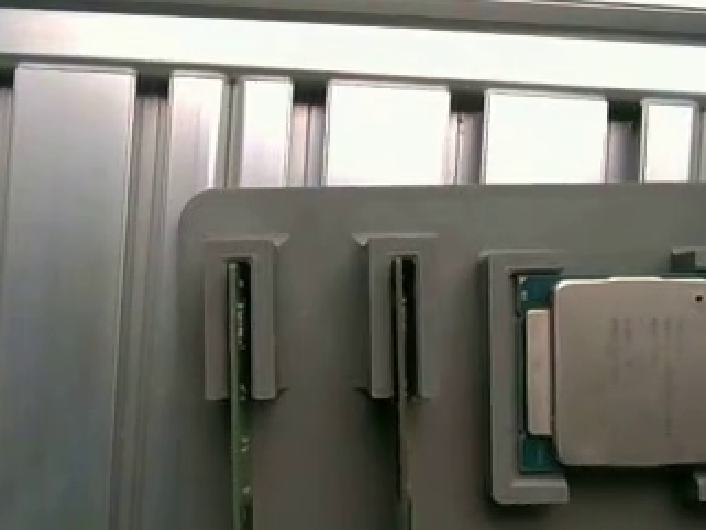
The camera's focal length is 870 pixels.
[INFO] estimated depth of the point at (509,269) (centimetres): 20.4
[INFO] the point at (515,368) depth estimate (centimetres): 20.2
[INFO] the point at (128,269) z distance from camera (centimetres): 21.4
